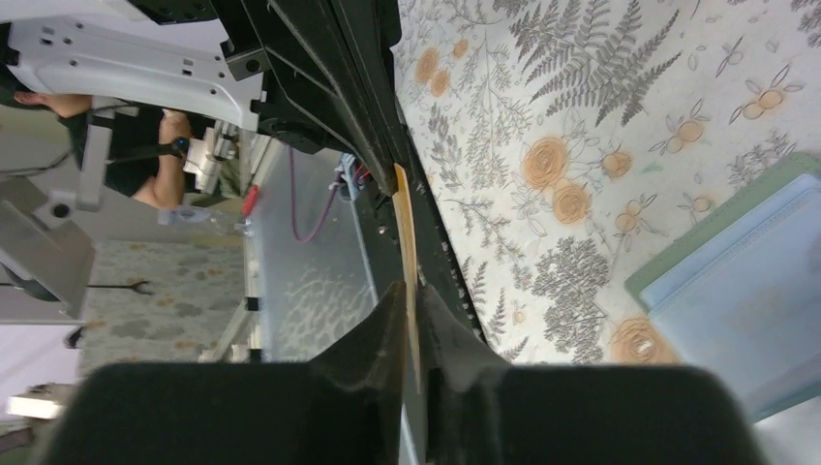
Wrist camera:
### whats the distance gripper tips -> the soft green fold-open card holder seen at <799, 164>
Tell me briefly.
19.4 centimetres.

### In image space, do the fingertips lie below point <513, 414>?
No.

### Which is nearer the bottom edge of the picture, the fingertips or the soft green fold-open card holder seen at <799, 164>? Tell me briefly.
The fingertips are closer to the bottom edge than the soft green fold-open card holder seen at <799, 164>.

